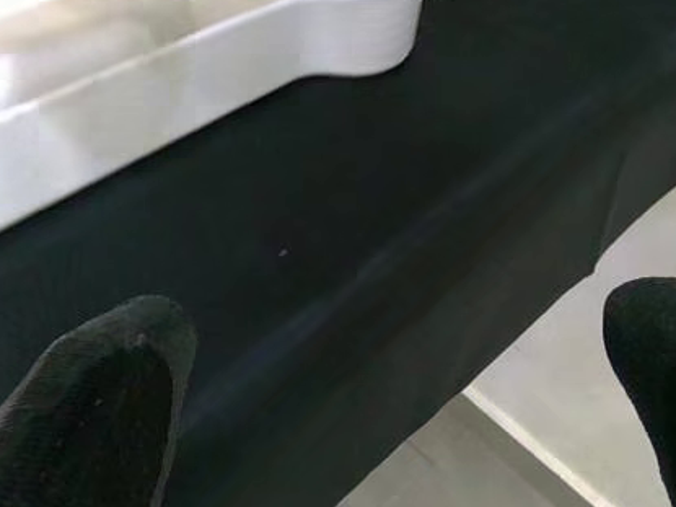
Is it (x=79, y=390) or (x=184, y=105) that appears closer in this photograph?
(x=79, y=390)

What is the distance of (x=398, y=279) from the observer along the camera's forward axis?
0.23 metres

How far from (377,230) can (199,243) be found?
6.1 cm

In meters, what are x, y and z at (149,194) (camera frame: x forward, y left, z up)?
(0.233, 0.066, 0.021)

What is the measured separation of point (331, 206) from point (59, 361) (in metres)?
0.17

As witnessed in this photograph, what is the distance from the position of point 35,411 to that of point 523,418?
2.664 feet

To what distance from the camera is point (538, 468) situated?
2.730ft

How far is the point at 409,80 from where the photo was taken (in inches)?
11.33

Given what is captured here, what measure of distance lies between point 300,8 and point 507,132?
0.10 meters

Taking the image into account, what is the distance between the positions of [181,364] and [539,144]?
8.39 inches

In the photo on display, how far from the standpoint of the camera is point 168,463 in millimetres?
89

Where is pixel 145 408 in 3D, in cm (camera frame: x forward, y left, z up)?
(8.1, 2.3, -1.9)

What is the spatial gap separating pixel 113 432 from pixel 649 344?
0.07m

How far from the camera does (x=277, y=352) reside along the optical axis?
198mm

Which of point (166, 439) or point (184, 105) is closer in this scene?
point (166, 439)

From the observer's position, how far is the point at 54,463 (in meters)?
0.07

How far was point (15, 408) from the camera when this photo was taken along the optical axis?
7.1cm

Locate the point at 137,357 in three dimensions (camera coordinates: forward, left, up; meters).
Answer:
(0.082, 0.025, -0.013)

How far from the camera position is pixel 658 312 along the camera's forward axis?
9.0cm

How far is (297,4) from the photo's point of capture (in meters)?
0.25
